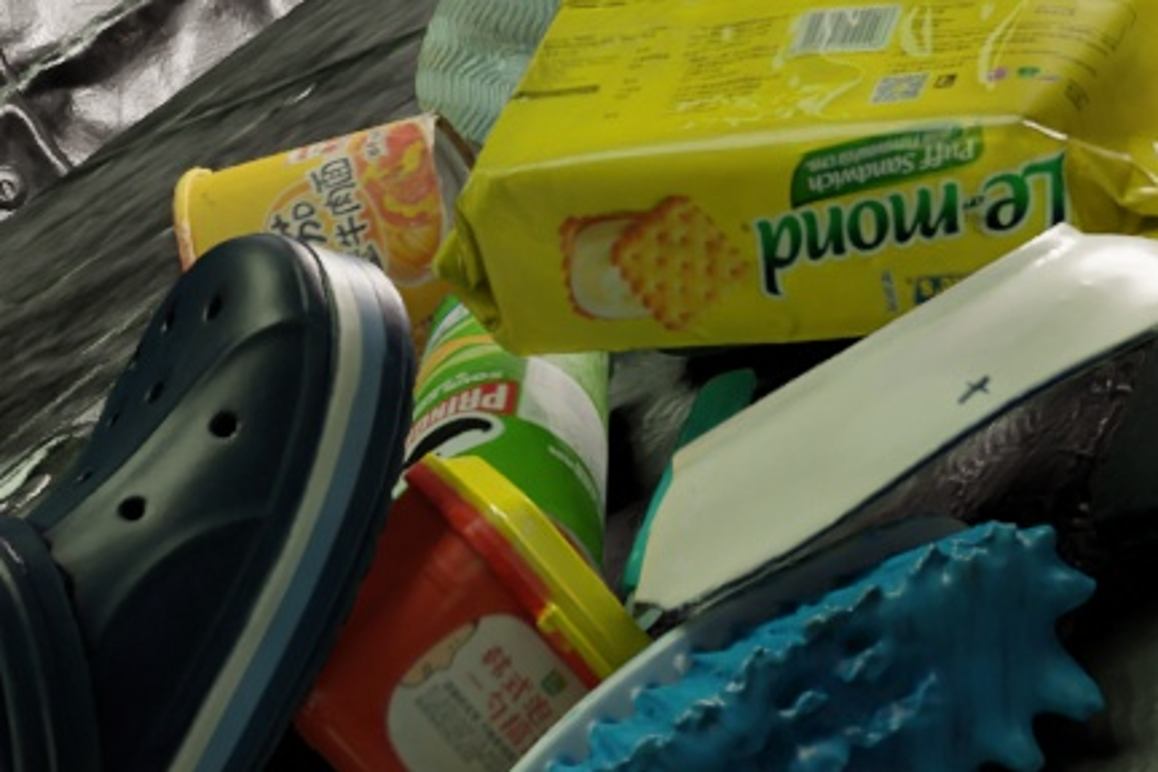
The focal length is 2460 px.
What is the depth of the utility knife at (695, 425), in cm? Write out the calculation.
Opposite edges: (752, 370), (630, 613)
Actual span across the view ~ 8.3 cm
Span in the image = sqrt((752 - 630)**2 + (613 - 370)**2) = 272 px
Distance = focal length * actual span / span in the image = 2460 * 8.3 / 272 = 75.1 cm
